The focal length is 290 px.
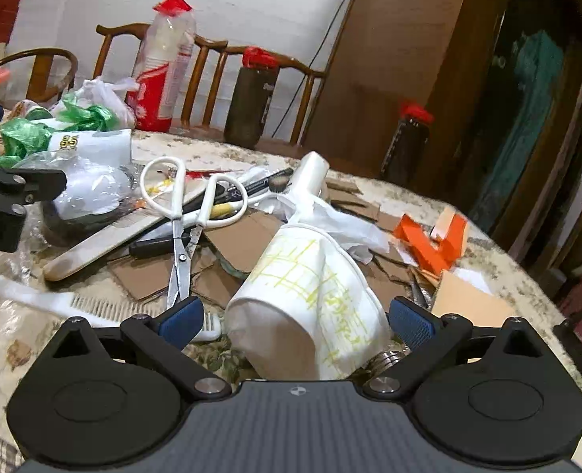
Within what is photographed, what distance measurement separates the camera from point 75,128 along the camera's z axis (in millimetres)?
258

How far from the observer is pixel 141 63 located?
0.421 m

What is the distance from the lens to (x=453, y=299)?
0.187 metres

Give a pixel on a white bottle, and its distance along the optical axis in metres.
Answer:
(309, 177), 0.276 metres

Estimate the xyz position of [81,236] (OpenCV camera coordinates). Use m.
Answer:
(-0.152, 0.001, 0.178)

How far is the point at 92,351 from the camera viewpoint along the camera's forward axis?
6.3 centimetres

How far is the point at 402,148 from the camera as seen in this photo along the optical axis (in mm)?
545

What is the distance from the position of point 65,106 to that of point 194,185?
19.7cm

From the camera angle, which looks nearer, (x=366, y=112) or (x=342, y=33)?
(x=366, y=112)

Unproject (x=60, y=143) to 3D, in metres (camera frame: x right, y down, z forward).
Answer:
(-0.204, -0.079, 0.195)

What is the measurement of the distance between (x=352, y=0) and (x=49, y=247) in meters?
1.599

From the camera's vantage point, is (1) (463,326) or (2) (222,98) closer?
(1) (463,326)

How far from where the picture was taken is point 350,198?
386mm

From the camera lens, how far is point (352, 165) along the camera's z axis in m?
0.614

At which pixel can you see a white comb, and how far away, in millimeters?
(91, 307), 143 millimeters

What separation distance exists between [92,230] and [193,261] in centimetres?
8.1

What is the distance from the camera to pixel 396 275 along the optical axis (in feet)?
0.823

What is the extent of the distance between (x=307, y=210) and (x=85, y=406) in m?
0.192

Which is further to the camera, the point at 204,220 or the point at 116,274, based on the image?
the point at 204,220
